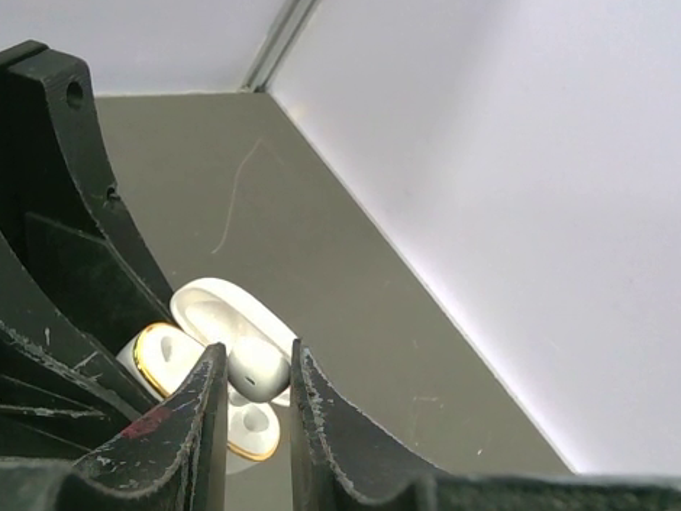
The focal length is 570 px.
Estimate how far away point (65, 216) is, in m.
0.17
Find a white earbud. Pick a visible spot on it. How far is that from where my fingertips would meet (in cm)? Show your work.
Where the fingertips would meet: pixel (262, 358), depth ≈ 14.9 cm
White earbud: pixel (258, 366), depth ≈ 15.0 cm
Forward = object depth − fingertip depth = 15.0 − 14.9 = 0.1 cm
Right of the fingertips ≈ -0.1 cm
Down from the fingertips ≈ 0.2 cm
Distance = √(forward² + right² + down²) = √(0.1² + (-0.1)² + 0.2²) = 0.2 cm
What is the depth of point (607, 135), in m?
0.59
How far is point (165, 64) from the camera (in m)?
0.74
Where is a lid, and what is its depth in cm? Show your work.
Location: (213, 309)
Opposite edges: (171, 303), (288, 329)
Apparent size = √((288 − 171)² + (329 − 303)²) = 120 px
Real size ≈ 3.7 cm
Depth = focal length × real size / apparent size = 570 × 3.7 / 120 = 17.6 cm
